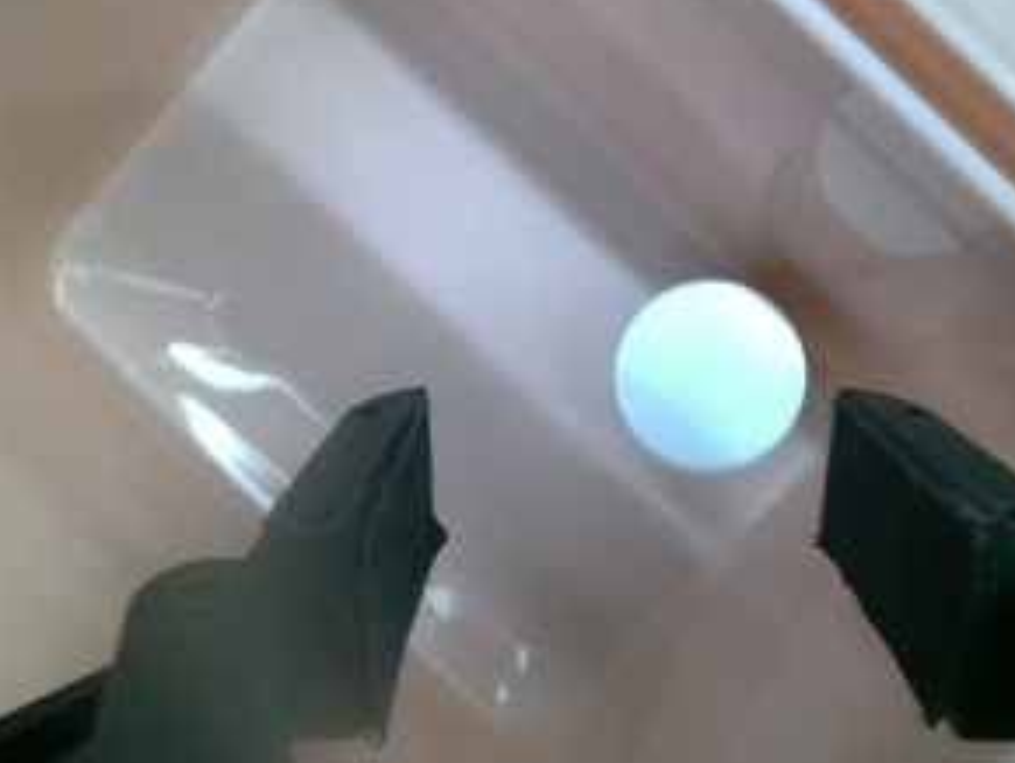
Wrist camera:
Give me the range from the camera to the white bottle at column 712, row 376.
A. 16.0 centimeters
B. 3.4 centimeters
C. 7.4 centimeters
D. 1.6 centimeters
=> A
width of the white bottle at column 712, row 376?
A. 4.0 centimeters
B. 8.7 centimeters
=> A
